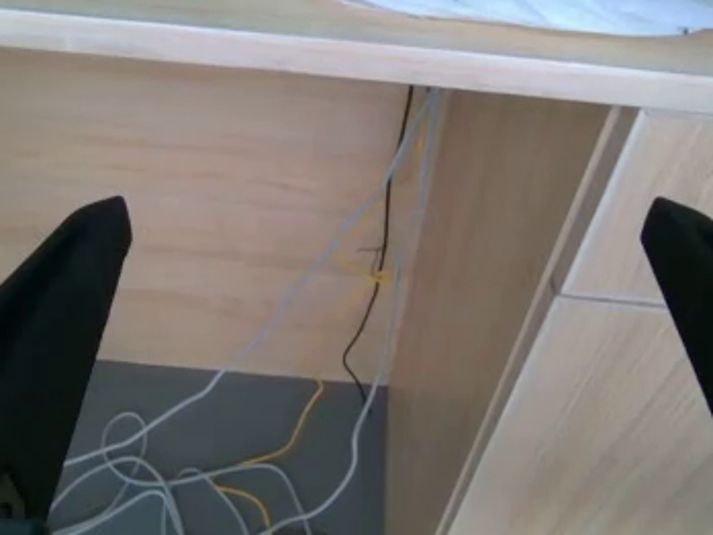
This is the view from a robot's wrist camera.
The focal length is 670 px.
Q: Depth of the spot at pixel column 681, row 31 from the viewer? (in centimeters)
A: 28 cm.
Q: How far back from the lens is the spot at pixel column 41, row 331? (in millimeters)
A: 94 mm.
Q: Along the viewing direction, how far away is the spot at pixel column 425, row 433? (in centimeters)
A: 70 cm from the camera.
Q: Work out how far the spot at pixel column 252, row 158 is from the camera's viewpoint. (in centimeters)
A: Approximately 82 cm.
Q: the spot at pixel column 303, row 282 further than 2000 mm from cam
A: No
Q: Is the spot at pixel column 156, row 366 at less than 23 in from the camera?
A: No
